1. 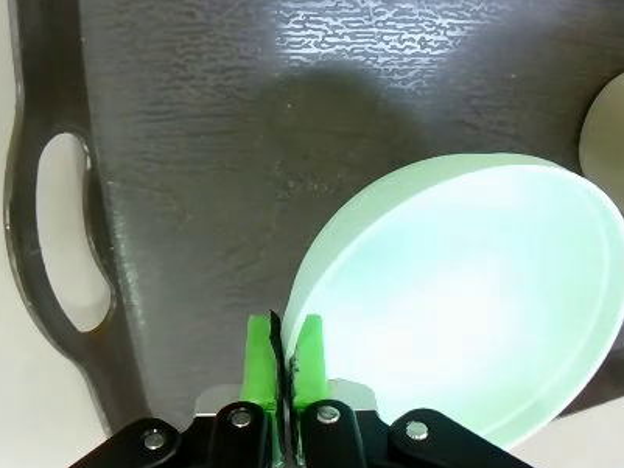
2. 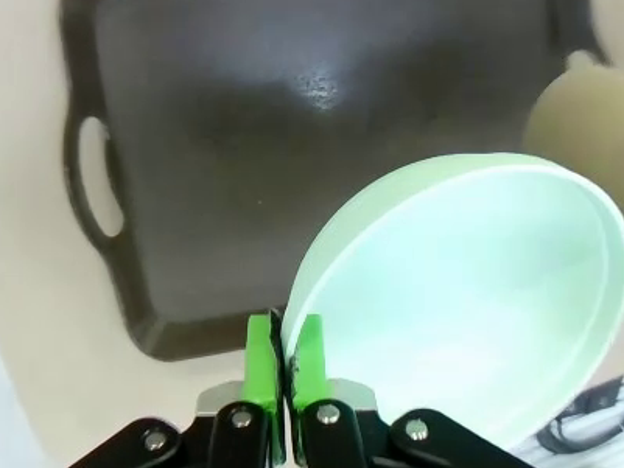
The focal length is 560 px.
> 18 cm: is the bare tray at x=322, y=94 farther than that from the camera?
yes
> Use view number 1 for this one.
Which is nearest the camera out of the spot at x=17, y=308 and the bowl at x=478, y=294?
the bowl at x=478, y=294
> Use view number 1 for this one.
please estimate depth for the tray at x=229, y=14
roughly 19.3 cm
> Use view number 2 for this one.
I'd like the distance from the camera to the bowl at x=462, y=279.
roughly 17.9 cm
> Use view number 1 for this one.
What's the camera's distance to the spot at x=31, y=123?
roughly 17.6 cm
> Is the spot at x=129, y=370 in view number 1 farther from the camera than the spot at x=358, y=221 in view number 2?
yes
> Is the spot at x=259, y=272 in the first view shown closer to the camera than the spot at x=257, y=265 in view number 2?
yes
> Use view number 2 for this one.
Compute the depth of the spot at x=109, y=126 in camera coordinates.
roughly 37.7 cm
